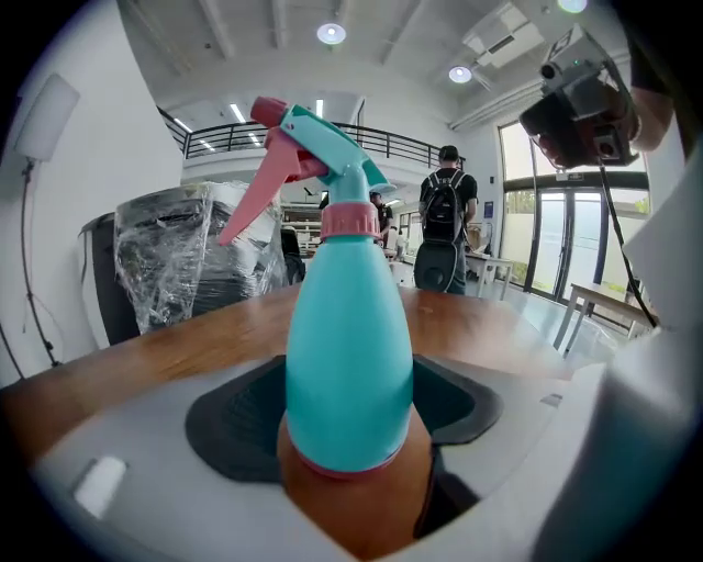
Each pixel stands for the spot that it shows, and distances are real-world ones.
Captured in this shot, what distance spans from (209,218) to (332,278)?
39.8 cm

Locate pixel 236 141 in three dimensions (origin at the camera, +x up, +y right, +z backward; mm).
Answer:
(3107, -2632, -2726)

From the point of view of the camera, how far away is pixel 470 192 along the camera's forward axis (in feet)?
3.587

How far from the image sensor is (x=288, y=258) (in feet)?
4.356

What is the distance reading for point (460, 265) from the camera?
49.82 inches

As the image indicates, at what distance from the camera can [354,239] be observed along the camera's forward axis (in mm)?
71

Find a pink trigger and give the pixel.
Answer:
(265,192)

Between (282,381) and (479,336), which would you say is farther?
(479,336)

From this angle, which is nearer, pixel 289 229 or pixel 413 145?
pixel 289 229

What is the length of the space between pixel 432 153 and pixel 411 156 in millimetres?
656

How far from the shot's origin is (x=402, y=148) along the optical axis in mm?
3373

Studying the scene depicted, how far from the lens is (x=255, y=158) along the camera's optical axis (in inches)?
110.34

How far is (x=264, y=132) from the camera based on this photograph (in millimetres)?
2808

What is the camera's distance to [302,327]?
65 mm

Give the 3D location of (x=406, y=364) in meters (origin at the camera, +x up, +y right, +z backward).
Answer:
(-0.039, 0.024, -0.065)

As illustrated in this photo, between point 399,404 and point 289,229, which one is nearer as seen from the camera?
point 399,404

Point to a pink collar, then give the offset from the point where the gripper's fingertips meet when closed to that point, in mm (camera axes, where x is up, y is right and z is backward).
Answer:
(349, 221), offset (77, -9, 40)

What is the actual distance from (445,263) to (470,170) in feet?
14.976

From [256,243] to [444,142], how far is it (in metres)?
5.469
